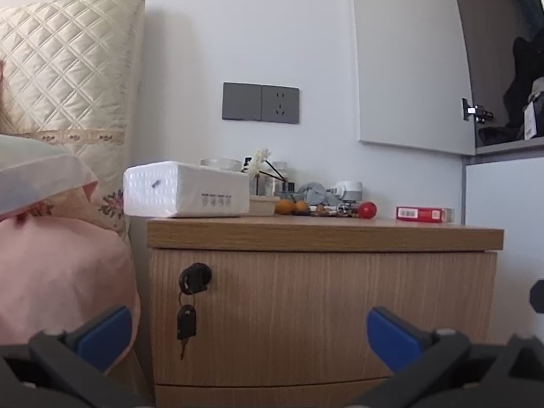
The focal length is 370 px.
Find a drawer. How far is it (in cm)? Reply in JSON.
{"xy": [279, 317], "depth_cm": 35.2}
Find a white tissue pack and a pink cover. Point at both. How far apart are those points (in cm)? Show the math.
White tissue pack: at (166, 188), depth ≈ 37.1 cm
Pink cover: at (10, 279), depth ≈ 23.1 cm
Difference in the image plane ≈ 12.4 cm
Depth difference = 37.1 - 23.1 = 14.0 cm
Distance = √(difference in the image plane² + depth difference²) = √(12.4² + 14.0²) = 18.7 cm
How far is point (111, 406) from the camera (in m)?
0.062
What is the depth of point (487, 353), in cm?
7.9
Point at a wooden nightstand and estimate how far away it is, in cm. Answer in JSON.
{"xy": [293, 291], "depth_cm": 35.1}
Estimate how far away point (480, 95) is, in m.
0.834
